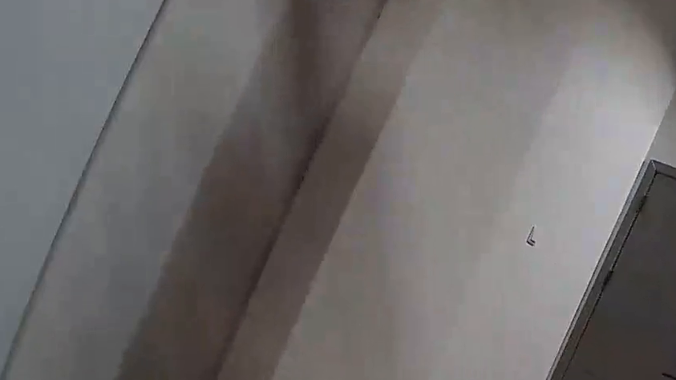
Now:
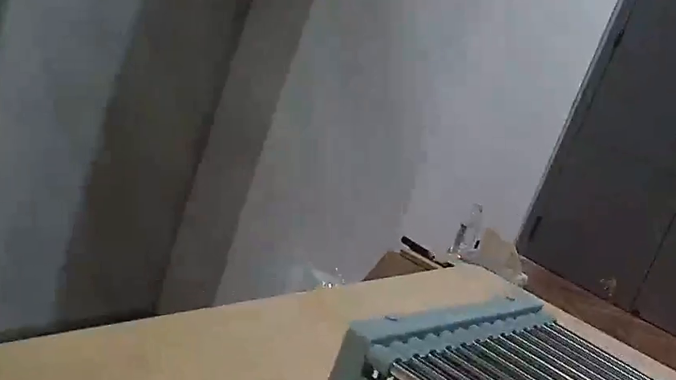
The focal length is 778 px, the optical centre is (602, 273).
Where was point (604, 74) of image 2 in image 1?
[594, 313]
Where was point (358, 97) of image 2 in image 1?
[354, 351]
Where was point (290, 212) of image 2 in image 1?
out of view
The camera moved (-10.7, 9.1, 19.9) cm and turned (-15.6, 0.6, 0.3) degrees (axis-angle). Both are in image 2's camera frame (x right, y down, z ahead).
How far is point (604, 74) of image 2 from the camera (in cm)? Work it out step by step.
Match in image 1: (594, 313)
Lens distortion: small
Corrected for the turn = (594, 313) rotated by (15.6, -0.6, -0.3) degrees = (585, 98)
Disparity in y = 98 - 74 = 24 px
Pixels from centre = 98 - 273 = -175 px
Depth = (focal length * move down - pixels from centre * move ahead) / disparity = (778 * 9.1 - (-175) * 19.9) / 24 = (7079.8 - (-3482.5)) / 24 = 10562.3 / 24 = 440.1 cm
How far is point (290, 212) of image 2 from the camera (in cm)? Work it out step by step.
Match in image 1: out of view, so can't triangulate
Depth by eye: about 213.2 cm
